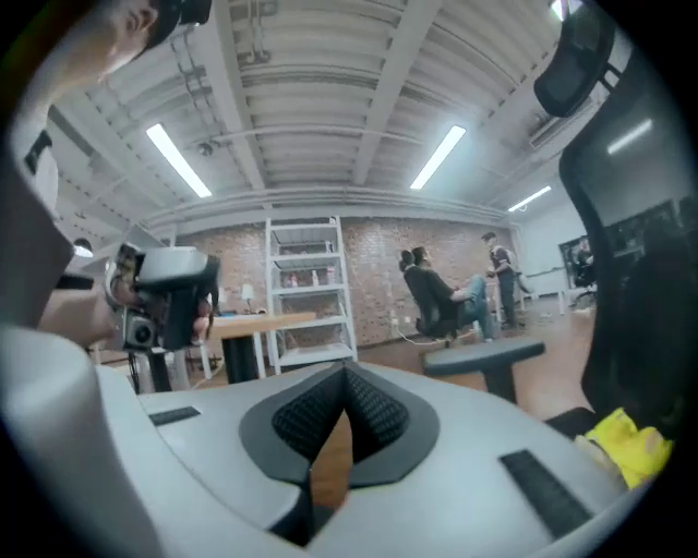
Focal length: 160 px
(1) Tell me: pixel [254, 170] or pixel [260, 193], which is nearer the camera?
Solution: pixel [254, 170]
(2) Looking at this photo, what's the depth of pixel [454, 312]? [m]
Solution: 1.35
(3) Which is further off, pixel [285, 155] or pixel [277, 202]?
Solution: pixel [277, 202]
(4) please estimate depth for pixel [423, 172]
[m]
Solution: 1.99
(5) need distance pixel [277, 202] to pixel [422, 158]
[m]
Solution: 2.68
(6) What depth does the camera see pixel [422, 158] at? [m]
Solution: 2.38
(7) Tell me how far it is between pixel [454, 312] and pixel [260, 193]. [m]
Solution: 2.97
